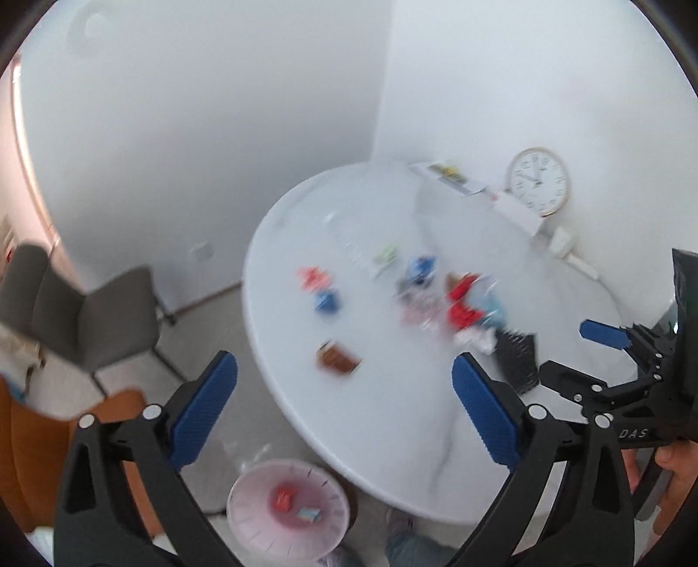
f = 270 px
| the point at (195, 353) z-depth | 1.147 metres |
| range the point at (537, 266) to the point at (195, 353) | 1.456 metres |
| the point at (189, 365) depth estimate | 1.098 metres |
